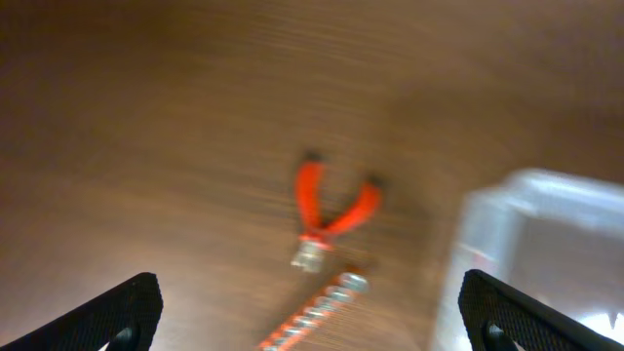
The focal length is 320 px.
the pliers at (319, 235) sideways distance from gripper (centimeters; count right as positive)	+0.6
the pliers at (319, 235) forward distance from tips along the tool axis (centimeters)	17.1
